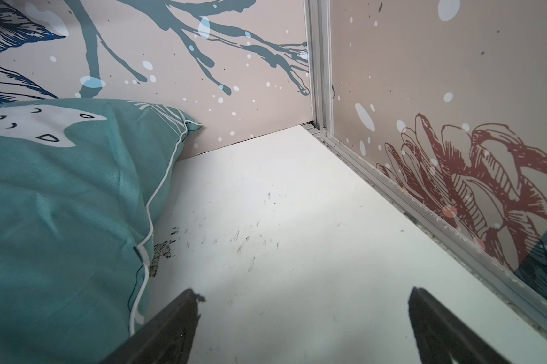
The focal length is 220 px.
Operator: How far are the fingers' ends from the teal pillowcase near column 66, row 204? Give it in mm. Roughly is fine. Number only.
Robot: 173
